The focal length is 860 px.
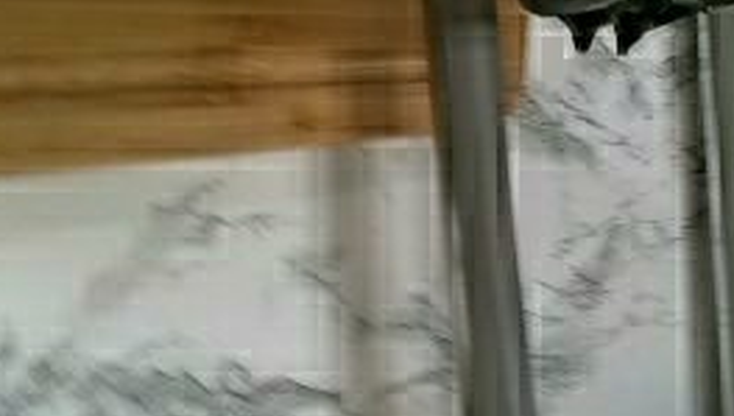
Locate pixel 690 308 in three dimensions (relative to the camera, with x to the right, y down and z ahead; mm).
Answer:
(129, 40, 334)

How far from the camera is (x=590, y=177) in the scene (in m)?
0.304

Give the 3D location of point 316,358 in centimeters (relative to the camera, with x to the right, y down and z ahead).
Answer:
(-1.4, 4.2, 24.2)

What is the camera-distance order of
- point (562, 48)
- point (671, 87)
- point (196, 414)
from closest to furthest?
point (196, 414) → point (562, 48) → point (671, 87)

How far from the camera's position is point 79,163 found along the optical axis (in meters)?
0.189

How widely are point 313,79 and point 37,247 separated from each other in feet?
0.245

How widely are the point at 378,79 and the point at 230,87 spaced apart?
0.042 metres

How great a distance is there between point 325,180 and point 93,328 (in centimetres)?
7.1

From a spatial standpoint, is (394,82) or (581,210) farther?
(581,210)

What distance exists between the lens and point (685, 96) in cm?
33.5

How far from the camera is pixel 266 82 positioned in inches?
8.36

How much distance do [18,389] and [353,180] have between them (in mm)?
99

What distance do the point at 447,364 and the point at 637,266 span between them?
0.314 ft

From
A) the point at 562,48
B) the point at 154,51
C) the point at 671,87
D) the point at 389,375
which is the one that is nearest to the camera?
the point at 154,51

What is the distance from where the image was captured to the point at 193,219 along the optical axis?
8.77 inches

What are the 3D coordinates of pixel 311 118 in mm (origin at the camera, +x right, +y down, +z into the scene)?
(-14, -23, 219)

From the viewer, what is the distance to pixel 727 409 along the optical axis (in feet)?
1.093

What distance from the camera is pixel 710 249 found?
0.341m

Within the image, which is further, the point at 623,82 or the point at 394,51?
the point at 623,82

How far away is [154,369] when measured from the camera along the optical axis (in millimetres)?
217

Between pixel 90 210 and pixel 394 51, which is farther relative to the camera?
pixel 394 51

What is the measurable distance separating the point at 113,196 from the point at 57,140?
0.028 meters

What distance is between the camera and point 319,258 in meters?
0.243
